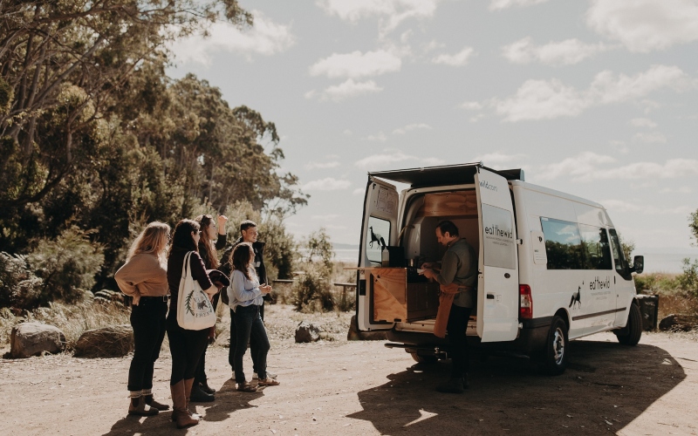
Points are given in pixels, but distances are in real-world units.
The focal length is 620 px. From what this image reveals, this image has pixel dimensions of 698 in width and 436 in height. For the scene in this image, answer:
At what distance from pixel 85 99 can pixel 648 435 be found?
20.7 metres

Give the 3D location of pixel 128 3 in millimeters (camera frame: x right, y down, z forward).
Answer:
(-6475, -6296, 18250)

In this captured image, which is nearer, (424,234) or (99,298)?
(424,234)

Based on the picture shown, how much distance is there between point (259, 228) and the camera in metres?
23.2

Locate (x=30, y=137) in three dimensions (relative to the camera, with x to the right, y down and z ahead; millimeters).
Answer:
(-10561, -2673, 20562)

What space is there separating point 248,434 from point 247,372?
9.61ft

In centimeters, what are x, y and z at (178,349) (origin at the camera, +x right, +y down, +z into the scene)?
(-141, 109, 514)

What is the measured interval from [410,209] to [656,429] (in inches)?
148

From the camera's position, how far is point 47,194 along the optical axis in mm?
19984

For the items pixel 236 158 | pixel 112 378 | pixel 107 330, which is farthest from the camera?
pixel 236 158

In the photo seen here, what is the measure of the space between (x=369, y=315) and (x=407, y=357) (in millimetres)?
2145

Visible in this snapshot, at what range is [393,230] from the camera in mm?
7871

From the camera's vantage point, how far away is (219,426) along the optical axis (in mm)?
5273

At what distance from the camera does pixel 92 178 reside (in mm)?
22672

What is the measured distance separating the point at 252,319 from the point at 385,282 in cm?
161

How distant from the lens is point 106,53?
69.5ft

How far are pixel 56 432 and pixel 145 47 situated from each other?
18.7 metres

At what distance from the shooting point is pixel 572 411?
5816 millimetres

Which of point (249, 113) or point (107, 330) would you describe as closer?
point (107, 330)

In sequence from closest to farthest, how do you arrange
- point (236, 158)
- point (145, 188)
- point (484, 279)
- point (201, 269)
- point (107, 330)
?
point (201, 269) < point (484, 279) < point (107, 330) < point (145, 188) < point (236, 158)

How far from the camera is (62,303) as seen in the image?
44.4 ft

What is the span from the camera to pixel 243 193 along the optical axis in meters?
42.7

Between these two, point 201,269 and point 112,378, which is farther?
point 112,378
